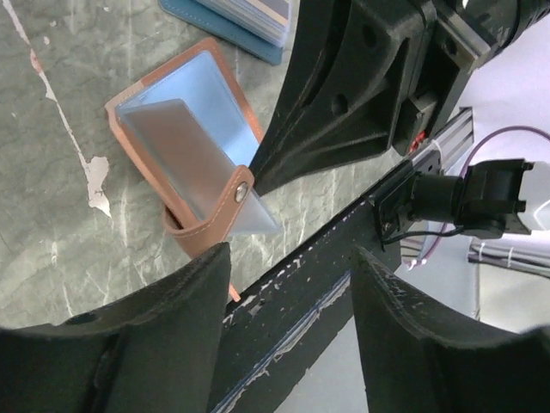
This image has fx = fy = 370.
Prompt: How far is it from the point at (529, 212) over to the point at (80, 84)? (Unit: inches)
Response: 15.8 inches

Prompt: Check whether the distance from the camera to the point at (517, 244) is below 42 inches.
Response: yes

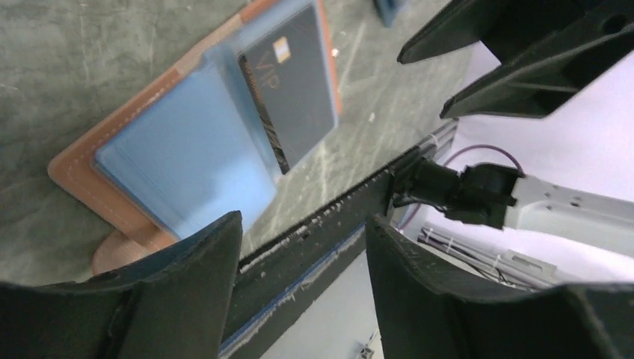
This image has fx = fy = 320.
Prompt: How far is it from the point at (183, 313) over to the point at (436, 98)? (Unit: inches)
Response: 20.0 inches

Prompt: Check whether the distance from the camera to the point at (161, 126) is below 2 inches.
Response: no

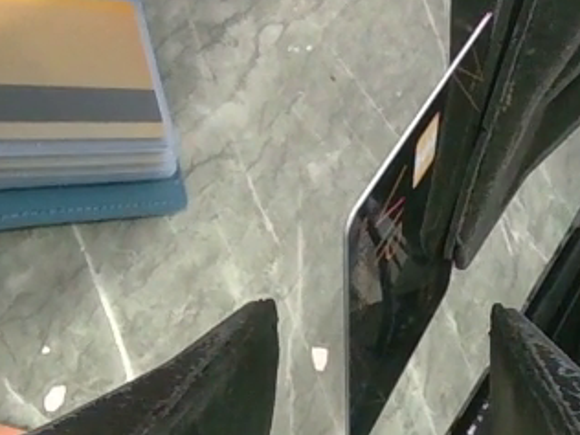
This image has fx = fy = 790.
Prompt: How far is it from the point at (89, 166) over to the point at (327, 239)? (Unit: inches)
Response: 4.4 inches

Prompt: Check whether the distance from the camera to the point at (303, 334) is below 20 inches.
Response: yes

